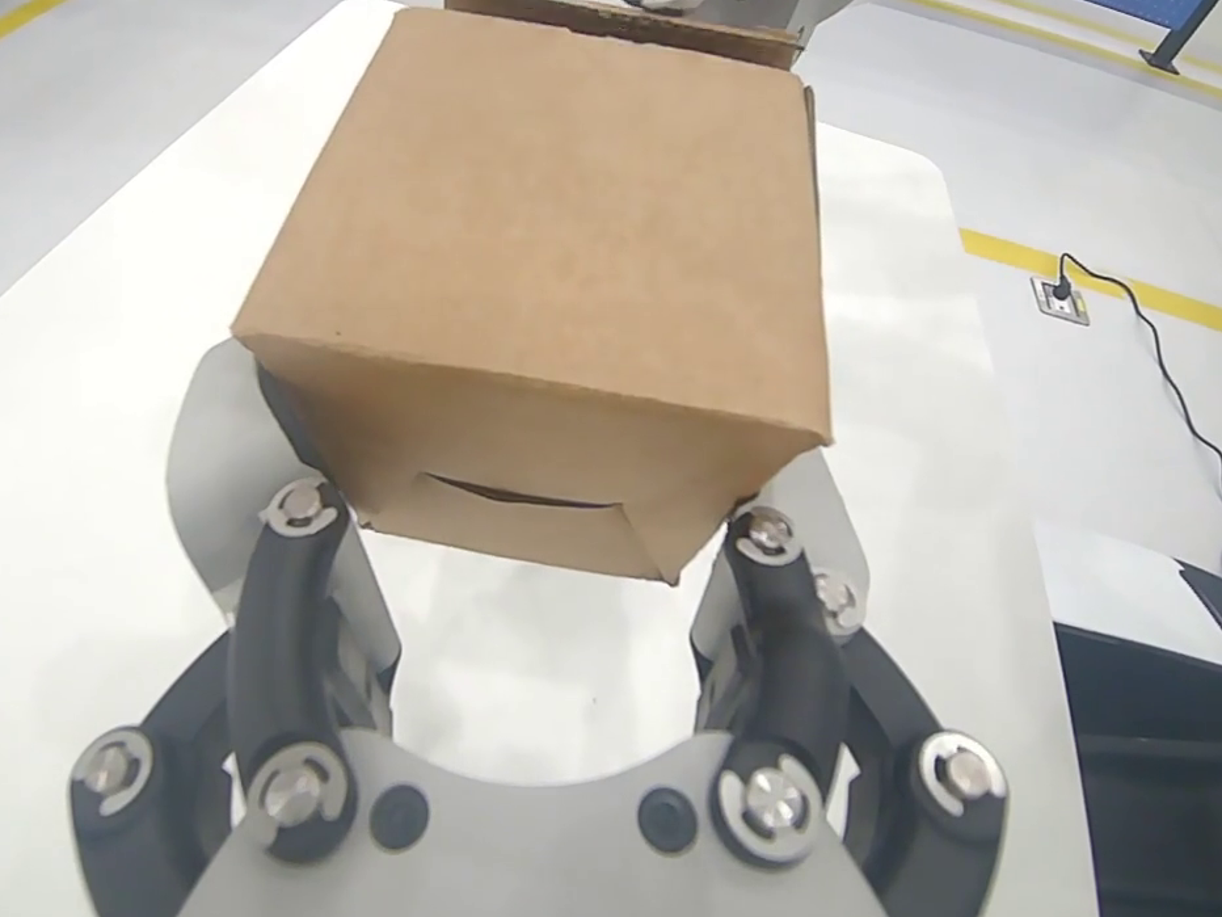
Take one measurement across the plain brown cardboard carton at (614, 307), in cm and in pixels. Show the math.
Real size ~ 8.1 cm
Opposite edges: (270, 248), (827, 344)
Size in pixels = sqrt((827 - 270)**2 + (344 - 248)**2) = 565 px
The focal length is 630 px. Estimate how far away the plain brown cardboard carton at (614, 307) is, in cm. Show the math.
Distance from the camera = focal length * real size / size in pixels = 630 * 8.1 / 565 = 9.0 cm
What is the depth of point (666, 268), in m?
0.093
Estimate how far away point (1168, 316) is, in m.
1.422
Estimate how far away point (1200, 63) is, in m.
2.341
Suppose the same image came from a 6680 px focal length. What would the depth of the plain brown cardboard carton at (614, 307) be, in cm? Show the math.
Distance from the camera = focal length * real size / size in pixels = 6680 * 8.1 / 565 = 95.8 cm
